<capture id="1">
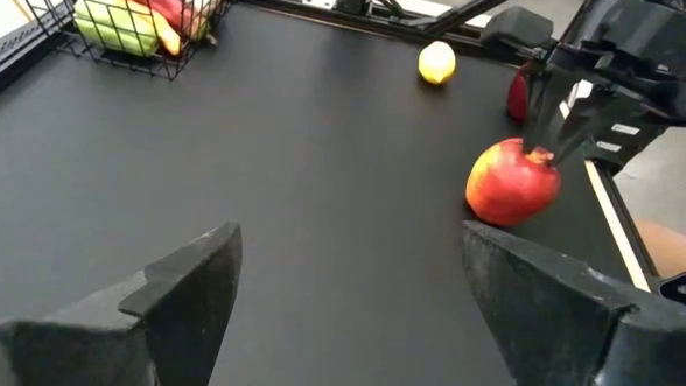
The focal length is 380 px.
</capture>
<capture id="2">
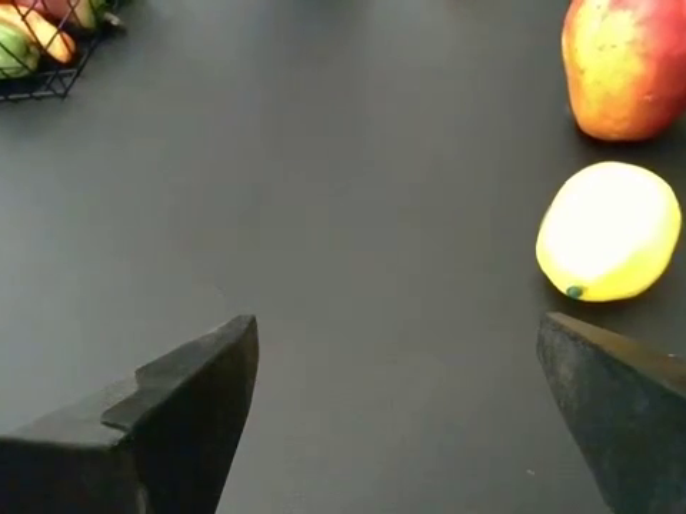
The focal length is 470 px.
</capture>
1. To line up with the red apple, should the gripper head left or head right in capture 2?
right
